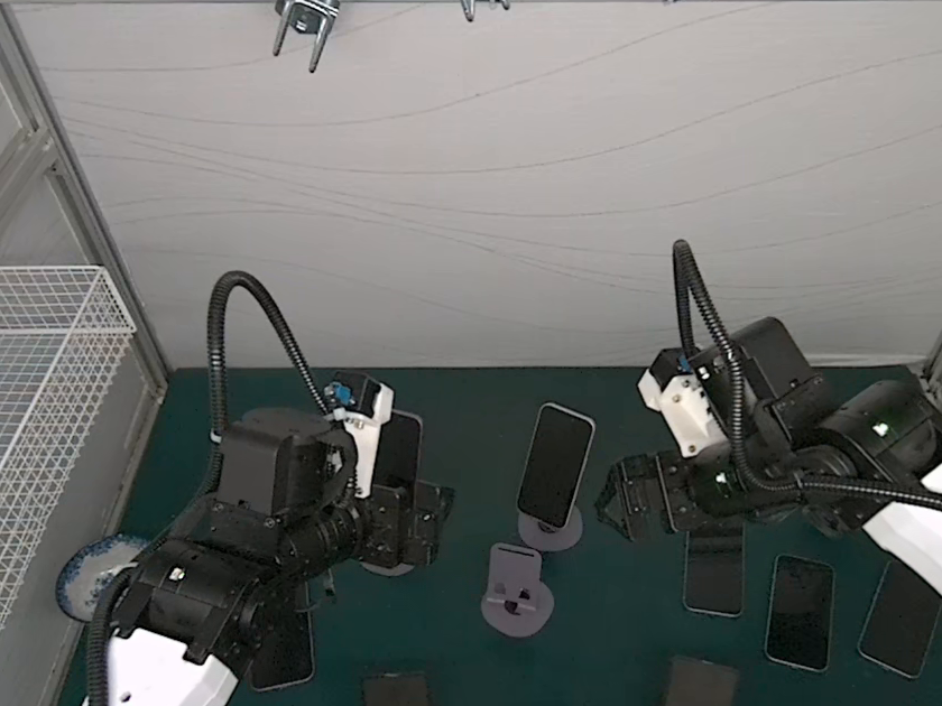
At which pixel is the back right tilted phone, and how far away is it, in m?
(797, 630), 0.956 m
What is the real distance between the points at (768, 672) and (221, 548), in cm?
66.5
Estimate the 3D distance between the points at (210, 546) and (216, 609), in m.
0.069
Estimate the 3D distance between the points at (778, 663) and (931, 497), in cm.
54.8
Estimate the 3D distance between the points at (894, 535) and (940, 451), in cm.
5.7
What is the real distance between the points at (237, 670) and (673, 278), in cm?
38.4
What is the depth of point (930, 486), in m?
0.471
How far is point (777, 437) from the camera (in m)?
0.528
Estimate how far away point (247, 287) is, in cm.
55.5
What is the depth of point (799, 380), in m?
0.540
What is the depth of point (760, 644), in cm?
95.3
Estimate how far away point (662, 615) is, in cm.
98.7
